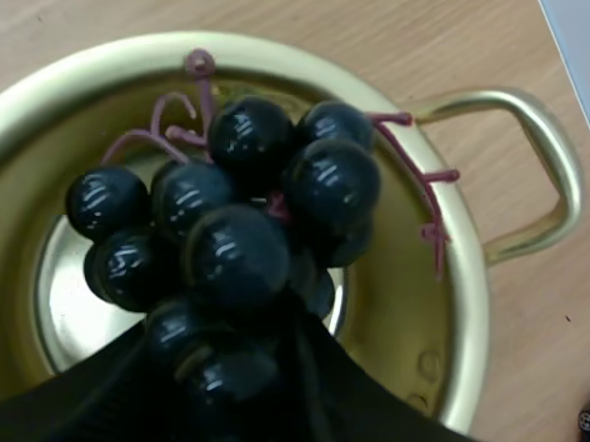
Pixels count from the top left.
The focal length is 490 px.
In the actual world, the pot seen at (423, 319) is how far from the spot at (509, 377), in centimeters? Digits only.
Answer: 11.0
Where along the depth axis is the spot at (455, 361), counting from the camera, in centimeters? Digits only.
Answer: 14.9
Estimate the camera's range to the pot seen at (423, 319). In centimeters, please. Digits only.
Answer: 16.1
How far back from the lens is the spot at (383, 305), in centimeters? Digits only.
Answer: 18.2
